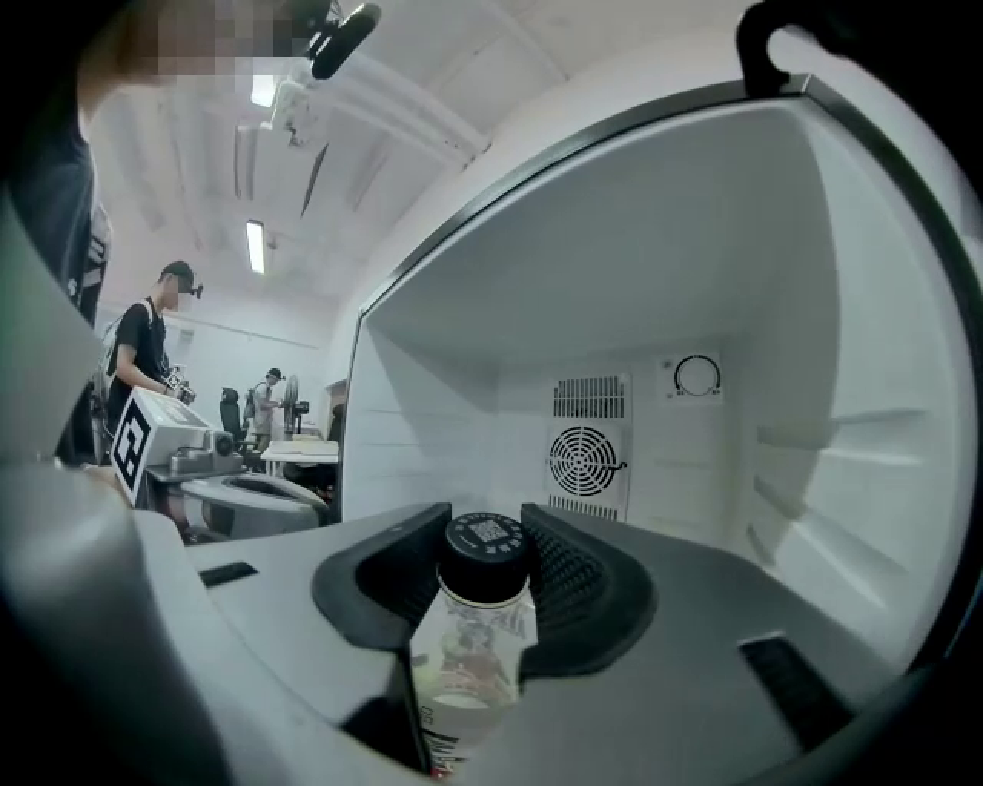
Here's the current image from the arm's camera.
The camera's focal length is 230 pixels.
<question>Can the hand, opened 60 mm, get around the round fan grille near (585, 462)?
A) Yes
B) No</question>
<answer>B)</answer>
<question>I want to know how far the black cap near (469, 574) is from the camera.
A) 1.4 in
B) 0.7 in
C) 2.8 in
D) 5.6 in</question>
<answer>C)</answer>
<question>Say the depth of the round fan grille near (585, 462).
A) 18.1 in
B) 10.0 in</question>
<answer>B)</answer>
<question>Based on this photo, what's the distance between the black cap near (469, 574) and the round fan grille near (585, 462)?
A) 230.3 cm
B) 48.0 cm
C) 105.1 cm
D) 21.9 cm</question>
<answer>D)</answer>
